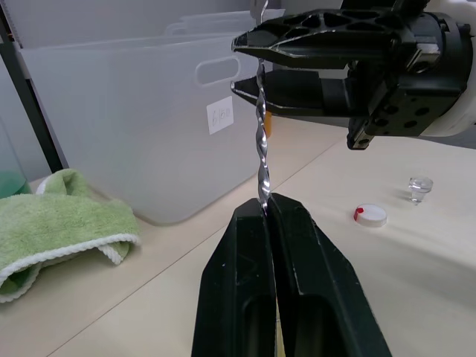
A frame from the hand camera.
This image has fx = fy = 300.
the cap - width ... 39 mm
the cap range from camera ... 375 mm
